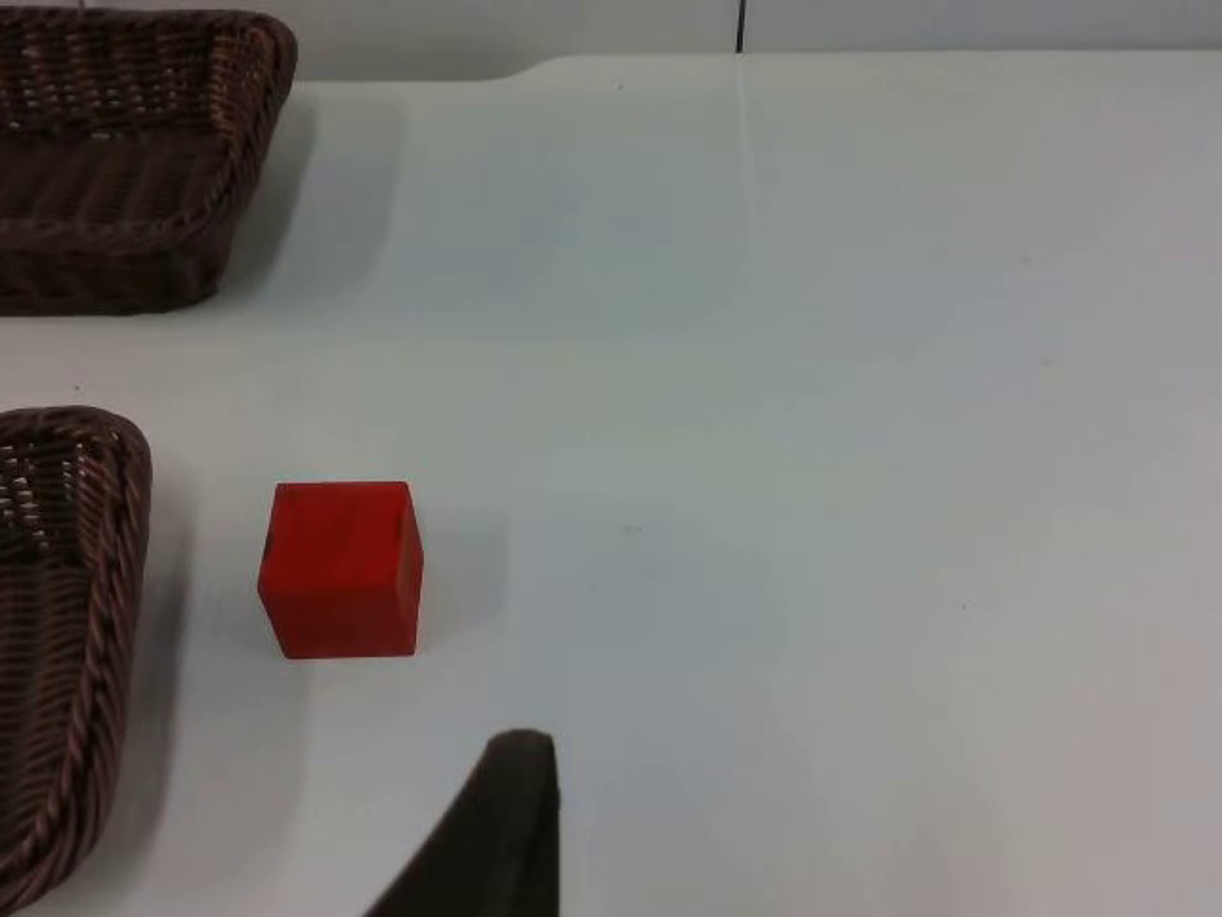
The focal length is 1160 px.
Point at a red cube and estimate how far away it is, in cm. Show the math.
Pixel: (340, 566)
Edges: (340, 482), (340, 658)
Apparent span = 658 - 482 = 176 px
Real span ≈ 6.7 cm
Distance = focal length × real span / apparent span = 1160 × 6.7 / 176 = 44.2 cm
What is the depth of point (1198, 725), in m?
0.421
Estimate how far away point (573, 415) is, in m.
0.527
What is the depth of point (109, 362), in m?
0.553
